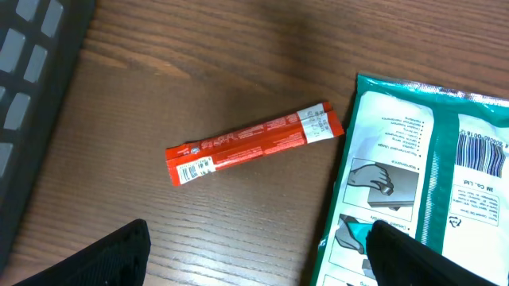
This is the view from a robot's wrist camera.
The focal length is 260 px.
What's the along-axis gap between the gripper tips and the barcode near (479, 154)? Still 4.3 inches.
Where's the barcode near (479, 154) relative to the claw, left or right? Right.
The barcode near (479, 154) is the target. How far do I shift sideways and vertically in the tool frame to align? The gripper should go 7.0 inches right and 1.0 inches down.
